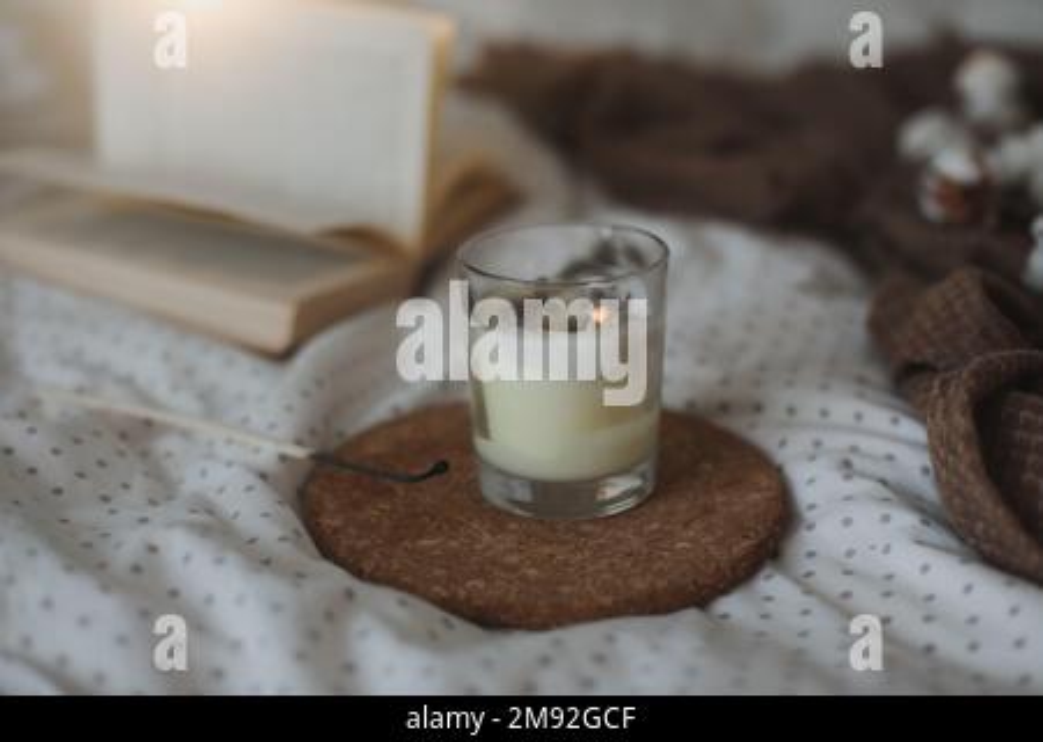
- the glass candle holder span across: 0.068 m
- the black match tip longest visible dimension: 0.050 m
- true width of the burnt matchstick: 0.004 m
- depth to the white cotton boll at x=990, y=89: 0.989 m
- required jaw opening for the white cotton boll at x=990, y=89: 0.041 m
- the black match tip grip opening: 0.004 m
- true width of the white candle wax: 0.060 m
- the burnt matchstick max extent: 0.160 m
